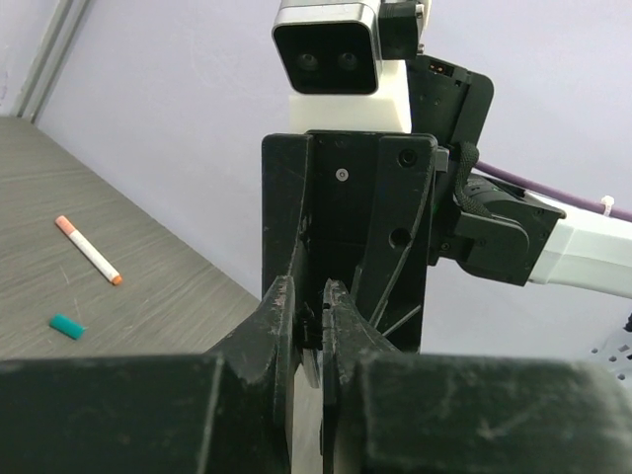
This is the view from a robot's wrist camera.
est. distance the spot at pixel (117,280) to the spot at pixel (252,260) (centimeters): 24.6
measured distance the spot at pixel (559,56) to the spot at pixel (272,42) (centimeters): 40.8
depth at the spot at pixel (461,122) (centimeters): 25.8
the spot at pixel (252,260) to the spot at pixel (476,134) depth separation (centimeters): 45.6
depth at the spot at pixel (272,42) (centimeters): 64.7
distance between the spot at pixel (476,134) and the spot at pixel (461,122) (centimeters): 1.5
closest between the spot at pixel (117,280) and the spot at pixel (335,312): spot at pixel (335,312)
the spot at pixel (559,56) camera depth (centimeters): 58.1
